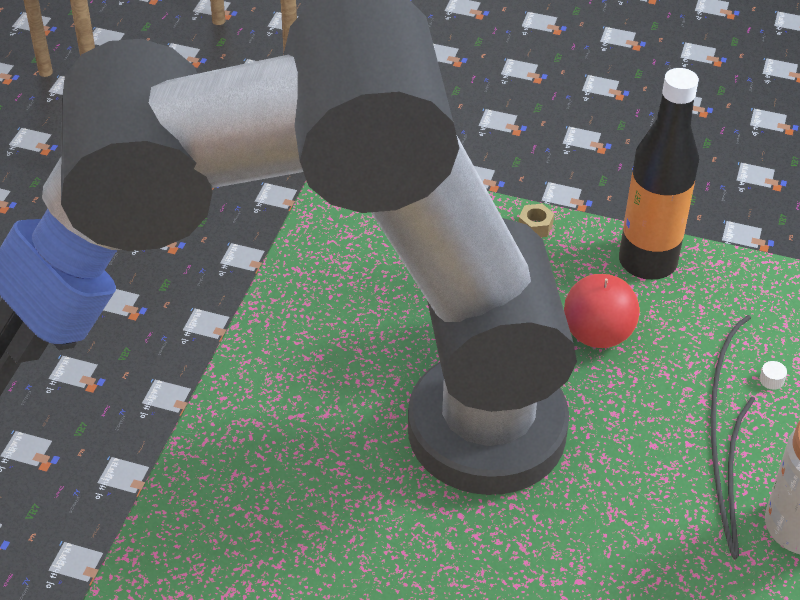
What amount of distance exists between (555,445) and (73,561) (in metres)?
1.169

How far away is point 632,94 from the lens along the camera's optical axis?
3.041 meters

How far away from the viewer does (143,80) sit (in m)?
1.116

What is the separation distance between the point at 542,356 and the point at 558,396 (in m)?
0.155

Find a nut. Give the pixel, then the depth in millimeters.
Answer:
(537,215), 1563 millimeters

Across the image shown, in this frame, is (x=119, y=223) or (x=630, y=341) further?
(x=630, y=341)

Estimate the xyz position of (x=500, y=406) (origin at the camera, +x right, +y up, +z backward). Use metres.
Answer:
(0.083, -0.088, -1.256)

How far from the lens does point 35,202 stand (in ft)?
9.218

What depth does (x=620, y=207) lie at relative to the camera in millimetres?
2816

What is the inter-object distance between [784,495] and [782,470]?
2.2 centimetres

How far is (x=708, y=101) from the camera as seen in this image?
3.028m

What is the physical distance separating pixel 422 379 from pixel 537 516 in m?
0.164

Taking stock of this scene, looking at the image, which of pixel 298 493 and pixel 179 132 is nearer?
pixel 179 132

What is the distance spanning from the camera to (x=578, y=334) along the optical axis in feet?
4.669

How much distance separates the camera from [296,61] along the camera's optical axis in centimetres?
106.2

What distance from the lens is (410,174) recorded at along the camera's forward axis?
105.1 centimetres

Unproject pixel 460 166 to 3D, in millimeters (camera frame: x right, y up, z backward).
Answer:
(44, 98, -1109)

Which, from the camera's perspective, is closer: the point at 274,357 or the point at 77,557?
the point at 274,357
